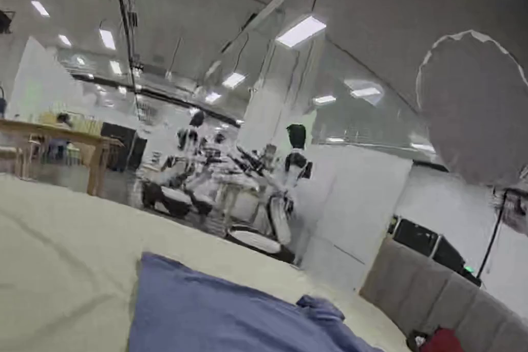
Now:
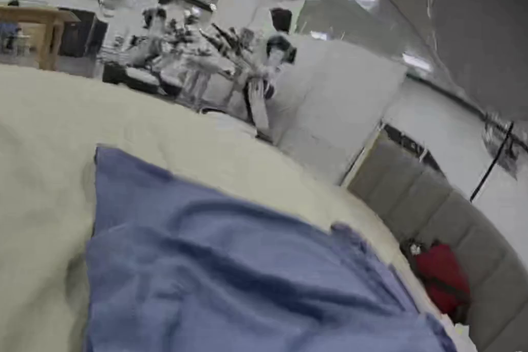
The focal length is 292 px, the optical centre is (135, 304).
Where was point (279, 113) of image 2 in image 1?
[300, 228]
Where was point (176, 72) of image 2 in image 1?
[207, 190]
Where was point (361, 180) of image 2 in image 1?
[372, 282]
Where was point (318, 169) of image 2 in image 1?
[333, 277]
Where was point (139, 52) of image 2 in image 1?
[175, 172]
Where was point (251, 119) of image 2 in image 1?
[275, 235]
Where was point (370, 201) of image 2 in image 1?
[380, 303]
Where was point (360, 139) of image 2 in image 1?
[374, 241]
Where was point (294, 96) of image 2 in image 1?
[312, 209]
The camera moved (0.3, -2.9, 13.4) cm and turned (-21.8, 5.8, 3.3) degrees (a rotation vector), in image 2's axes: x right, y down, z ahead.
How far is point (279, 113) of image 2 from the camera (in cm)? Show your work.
In image 1: (300, 228)
Lens distortion: too large to triangulate
Estimated depth ~ 276.2 cm
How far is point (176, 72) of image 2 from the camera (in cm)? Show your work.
In image 1: (207, 190)
Lens distortion: too large to triangulate
Estimated depth ~ 370.7 cm
